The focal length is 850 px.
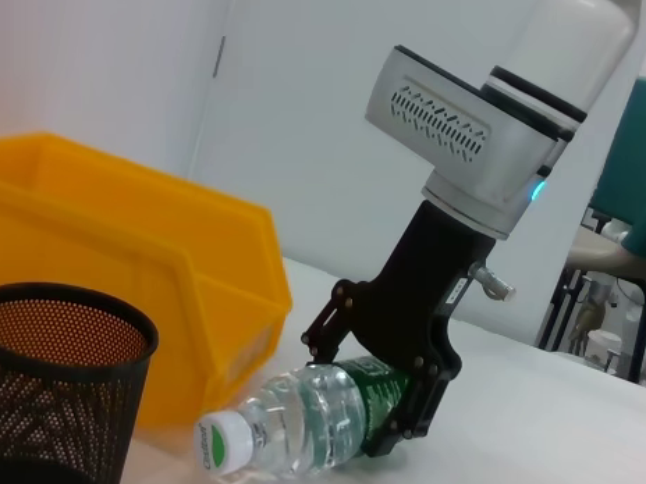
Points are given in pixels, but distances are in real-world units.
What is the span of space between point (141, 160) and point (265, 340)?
298 millimetres

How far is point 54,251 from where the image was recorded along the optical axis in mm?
476

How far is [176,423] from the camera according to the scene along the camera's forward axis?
48.6 centimetres

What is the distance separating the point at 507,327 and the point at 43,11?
532 mm

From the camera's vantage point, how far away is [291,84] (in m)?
0.860

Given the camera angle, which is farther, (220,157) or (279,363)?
(220,157)

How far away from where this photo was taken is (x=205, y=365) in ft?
1.531

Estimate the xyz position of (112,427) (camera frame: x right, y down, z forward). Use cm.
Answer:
(-9.1, 8.0, 36.7)

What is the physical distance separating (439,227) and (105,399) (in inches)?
8.47

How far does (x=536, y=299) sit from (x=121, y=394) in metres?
0.570

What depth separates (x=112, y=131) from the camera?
0.712 m

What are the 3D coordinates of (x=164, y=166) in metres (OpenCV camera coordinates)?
(-0.159, -0.076, 0.846)

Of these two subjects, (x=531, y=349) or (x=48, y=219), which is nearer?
(x=48, y=219)

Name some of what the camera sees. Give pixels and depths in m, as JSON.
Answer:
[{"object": "bin", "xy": [110, 245], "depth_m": 0.465}, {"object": "bottle", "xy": [298, 420], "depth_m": 0.453}]

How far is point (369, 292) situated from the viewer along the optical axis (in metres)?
0.508

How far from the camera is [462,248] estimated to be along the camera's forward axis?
477 millimetres

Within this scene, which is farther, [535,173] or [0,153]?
[0,153]

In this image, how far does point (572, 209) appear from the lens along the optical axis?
821 mm
